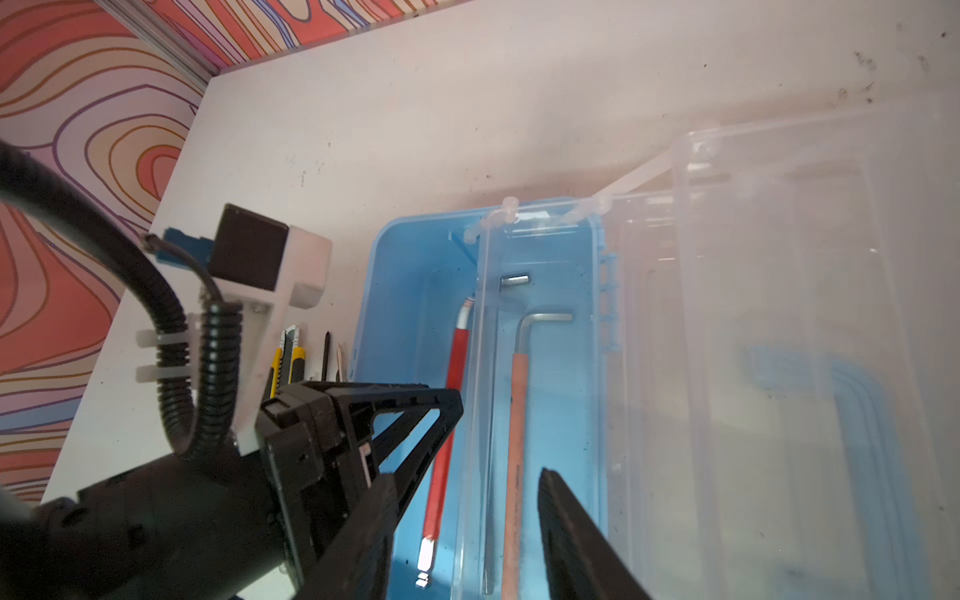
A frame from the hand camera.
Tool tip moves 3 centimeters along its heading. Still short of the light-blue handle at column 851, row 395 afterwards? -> Yes.
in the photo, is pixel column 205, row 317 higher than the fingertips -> Yes.
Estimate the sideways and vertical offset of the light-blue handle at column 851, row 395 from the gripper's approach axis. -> Shift 21.4 centimeters to the right and 3.8 centimeters down.
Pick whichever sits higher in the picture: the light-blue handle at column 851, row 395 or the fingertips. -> The light-blue handle at column 851, row 395 is higher in the picture.
